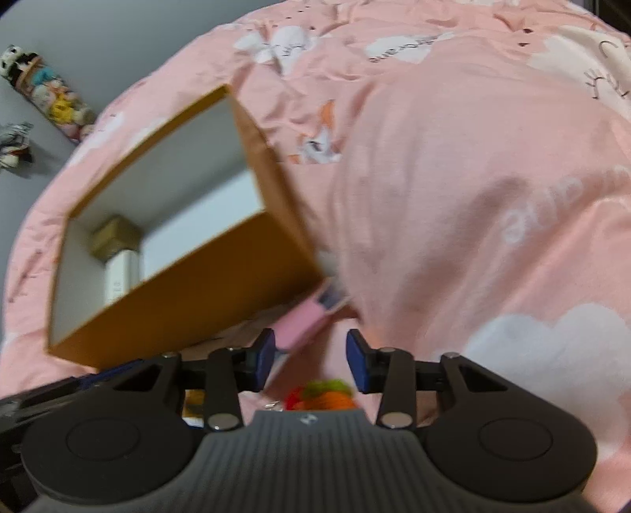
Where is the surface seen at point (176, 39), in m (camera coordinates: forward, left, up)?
(1.287, 0.843, 1.407)

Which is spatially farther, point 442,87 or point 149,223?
point 149,223

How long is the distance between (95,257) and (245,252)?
1.003ft

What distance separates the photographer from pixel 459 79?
0.15 m

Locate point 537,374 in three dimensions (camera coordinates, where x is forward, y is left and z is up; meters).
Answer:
(0.086, -0.090, -0.044)

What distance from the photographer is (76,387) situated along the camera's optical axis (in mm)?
140

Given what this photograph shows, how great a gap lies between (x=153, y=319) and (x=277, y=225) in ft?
0.46

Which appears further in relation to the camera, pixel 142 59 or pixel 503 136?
pixel 142 59

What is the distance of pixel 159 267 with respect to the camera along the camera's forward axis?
34.8 centimetres

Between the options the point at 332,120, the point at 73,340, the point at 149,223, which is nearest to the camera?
the point at 73,340

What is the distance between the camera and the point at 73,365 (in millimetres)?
265

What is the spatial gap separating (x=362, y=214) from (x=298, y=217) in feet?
0.30

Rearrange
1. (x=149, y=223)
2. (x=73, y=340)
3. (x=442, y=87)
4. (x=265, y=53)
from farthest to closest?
(x=265, y=53), (x=149, y=223), (x=73, y=340), (x=442, y=87)

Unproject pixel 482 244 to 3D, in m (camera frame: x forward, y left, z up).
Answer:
(0.122, -0.080, 0.010)

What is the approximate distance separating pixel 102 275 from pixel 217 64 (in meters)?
0.40

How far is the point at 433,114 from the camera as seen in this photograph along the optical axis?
15.1cm

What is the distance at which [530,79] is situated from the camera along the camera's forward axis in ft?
0.40

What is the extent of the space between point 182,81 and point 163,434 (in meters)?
0.58

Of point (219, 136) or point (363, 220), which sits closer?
point (363, 220)

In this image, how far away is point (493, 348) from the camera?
0.11 meters

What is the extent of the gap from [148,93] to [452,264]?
66.8cm

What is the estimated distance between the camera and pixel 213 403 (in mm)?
63

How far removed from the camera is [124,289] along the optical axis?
0.32 m
